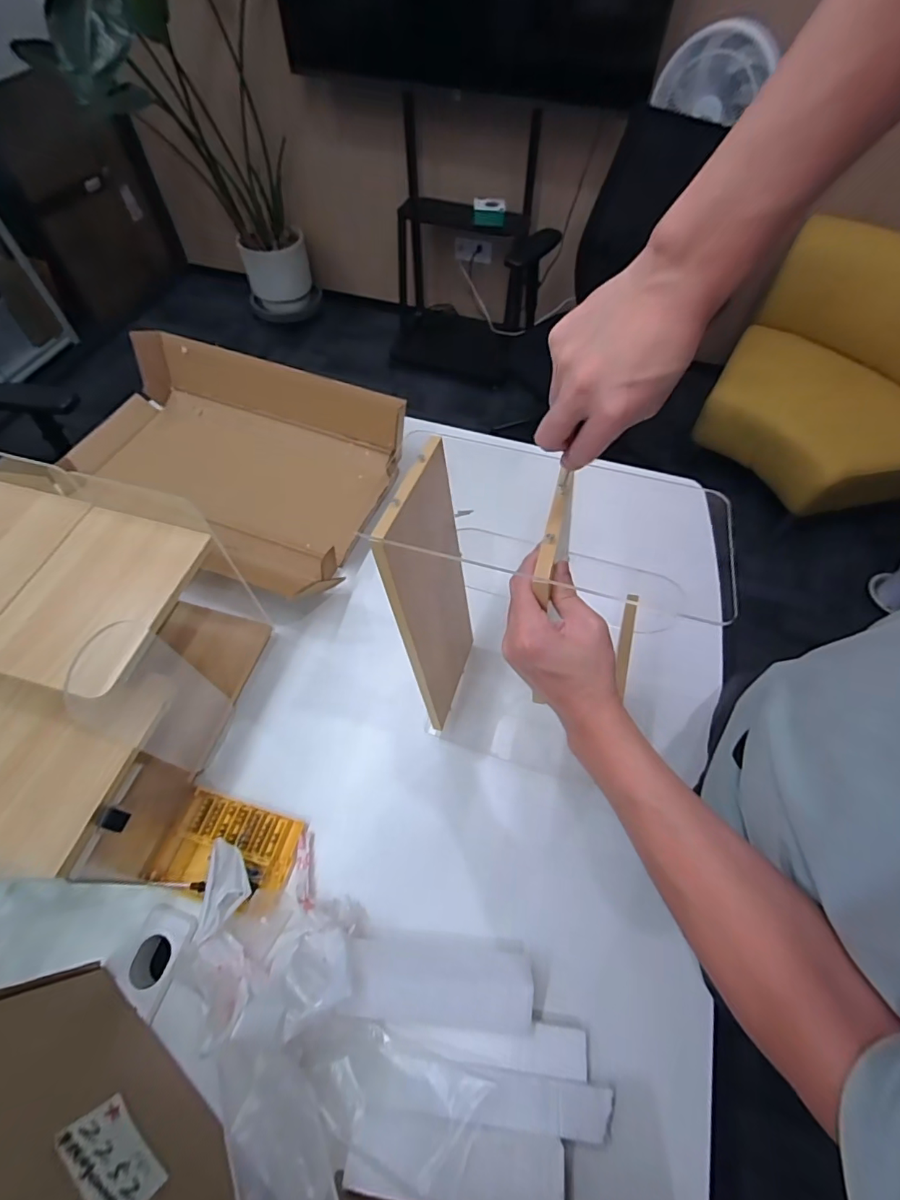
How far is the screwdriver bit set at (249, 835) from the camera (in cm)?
59.3
